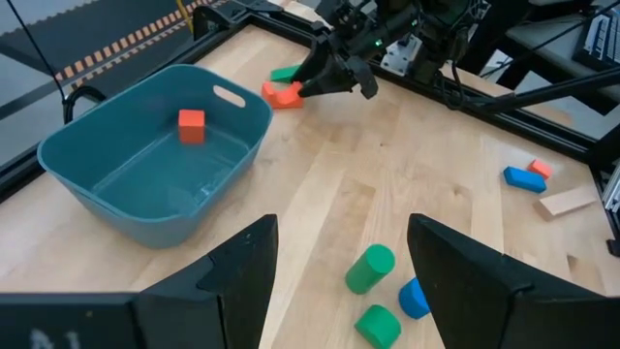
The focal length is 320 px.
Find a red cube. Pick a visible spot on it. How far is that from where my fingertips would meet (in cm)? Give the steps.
Where the fingertips would meet: pixel (341, 232), depth ≈ 11.0 cm
Red cube: pixel (192, 125), depth ≈ 38.6 cm
Forward = object depth - fingertip depth = 38.6 - 11.0 = 27.6 cm
Right of the fingertips ≈ -15.8 cm
Down from the fingertips ≈ -8.3 cm
Total distance = √(forward² + right² + down²) = √(27.6² + (-15.8)² + (-8.3)²) = 32.9 cm
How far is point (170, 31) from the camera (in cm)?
205.9
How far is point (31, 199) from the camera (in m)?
0.31
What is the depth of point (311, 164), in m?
0.43
